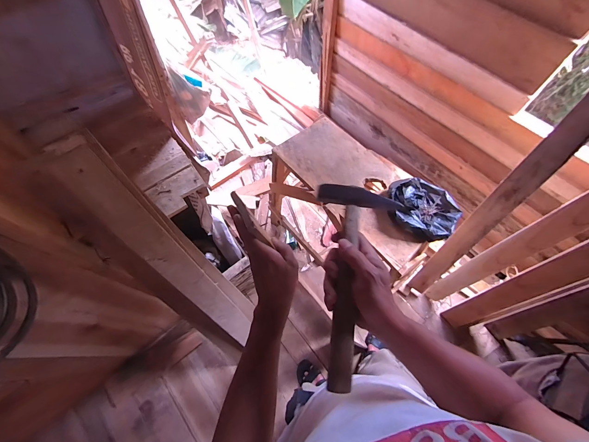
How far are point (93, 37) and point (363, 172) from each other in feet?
3.13

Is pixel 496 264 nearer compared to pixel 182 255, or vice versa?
pixel 182 255

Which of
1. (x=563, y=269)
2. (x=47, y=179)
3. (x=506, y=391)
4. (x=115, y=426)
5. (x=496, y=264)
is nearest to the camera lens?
(x=506, y=391)

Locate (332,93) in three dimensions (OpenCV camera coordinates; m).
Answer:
(0.252, -0.842, 1.793)

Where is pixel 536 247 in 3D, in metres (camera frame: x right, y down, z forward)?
(0.850, 0.092, 0.955)

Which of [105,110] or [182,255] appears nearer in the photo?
[182,255]

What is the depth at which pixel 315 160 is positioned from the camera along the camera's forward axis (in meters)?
1.07

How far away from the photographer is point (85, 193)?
0.59 meters

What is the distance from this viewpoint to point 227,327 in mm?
1059

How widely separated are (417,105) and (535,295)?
974 mm

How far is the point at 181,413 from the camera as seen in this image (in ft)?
4.17

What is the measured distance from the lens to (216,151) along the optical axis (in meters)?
2.08

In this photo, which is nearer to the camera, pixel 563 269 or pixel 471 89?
pixel 563 269

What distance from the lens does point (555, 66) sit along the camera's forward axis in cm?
89.3

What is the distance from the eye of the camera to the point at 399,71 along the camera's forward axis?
52.56 inches

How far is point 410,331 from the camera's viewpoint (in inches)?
12.96

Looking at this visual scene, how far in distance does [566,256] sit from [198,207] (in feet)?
4.94

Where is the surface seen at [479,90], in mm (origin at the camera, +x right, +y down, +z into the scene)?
(755, -532, 1109)

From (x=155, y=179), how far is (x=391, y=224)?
790 mm

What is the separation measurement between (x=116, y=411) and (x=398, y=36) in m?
2.15

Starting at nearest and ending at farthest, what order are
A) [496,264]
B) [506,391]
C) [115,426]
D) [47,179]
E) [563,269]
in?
[506,391]
[47,179]
[563,269]
[496,264]
[115,426]

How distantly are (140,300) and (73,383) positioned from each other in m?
0.77

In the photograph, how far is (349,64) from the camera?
1533mm
